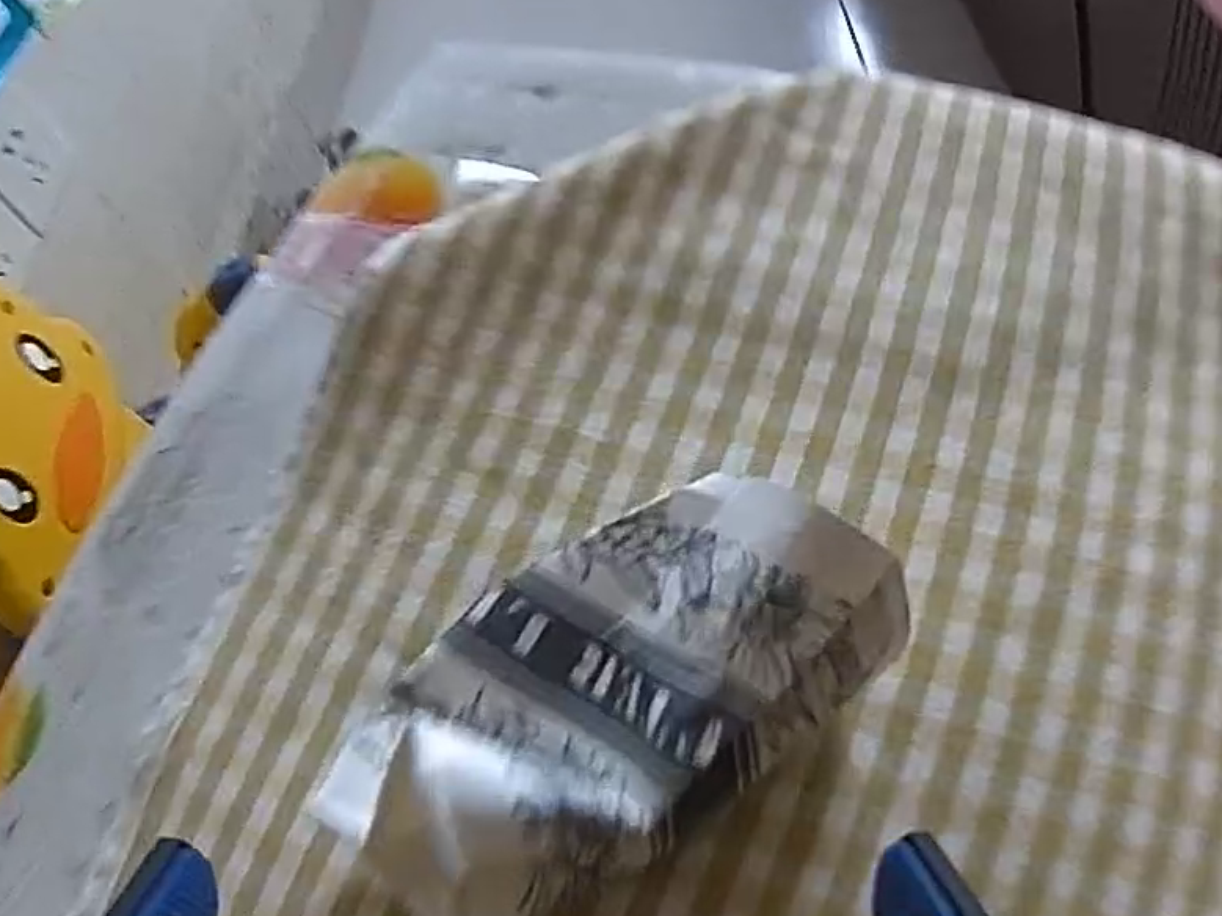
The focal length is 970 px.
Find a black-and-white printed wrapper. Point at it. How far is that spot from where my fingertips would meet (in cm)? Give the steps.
Where the fingertips would meet: at (544, 846), depth ≈ 13.1 cm
Black-and-white printed wrapper: at (614, 692), depth ≈ 12.4 cm
Ahead = object depth − fingertip depth = 12.4 − 13.1 = -0.7 cm
Right of the fingertips ≈ 0.9 cm
Down from the fingertips ≈ -2.2 cm
Distance = √(ahead² + right² + down²) = √((-0.7)² + 0.9² + (-2.2)²) = 2.5 cm
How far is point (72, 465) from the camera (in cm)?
50.7
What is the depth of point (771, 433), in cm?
17.4
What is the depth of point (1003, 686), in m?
0.144
